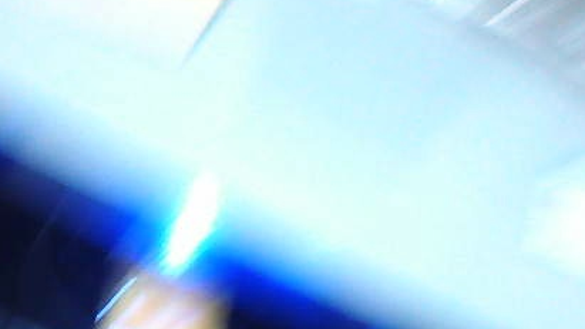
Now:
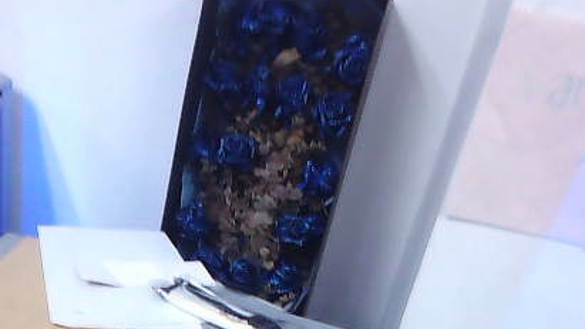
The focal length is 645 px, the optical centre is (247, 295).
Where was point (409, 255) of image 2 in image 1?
out of view
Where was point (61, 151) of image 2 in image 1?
out of view
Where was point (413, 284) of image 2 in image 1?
out of view
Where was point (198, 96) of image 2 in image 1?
out of view
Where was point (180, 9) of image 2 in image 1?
out of view
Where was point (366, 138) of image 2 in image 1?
out of view
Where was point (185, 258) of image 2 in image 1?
out of view
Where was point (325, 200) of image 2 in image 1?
out of view
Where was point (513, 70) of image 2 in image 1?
out of view
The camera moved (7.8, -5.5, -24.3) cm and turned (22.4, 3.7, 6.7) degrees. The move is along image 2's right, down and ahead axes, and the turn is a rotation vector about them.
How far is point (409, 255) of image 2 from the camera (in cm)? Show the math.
In image 1: out of view, so can't triangulate
Depth by eye ≈ 85.5 cm
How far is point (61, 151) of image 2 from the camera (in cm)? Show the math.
In image 1: out of view, so can't triangulate
Depth by eye ≈ 98.7 cm
